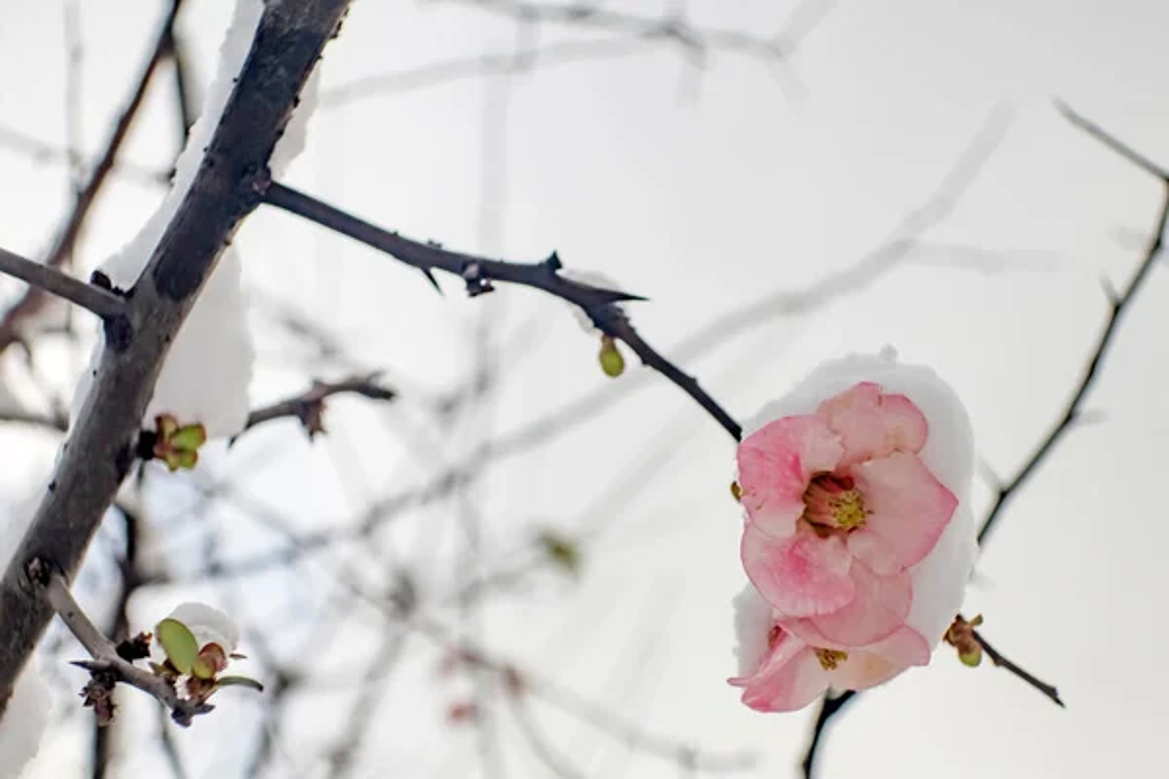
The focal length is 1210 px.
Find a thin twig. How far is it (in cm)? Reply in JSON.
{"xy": [1066, 413], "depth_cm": 23.0}
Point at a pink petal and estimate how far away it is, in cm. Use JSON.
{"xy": [899, 513], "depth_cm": 18.2}
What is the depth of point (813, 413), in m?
0.188
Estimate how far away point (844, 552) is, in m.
0.193
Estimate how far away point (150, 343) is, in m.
0.166
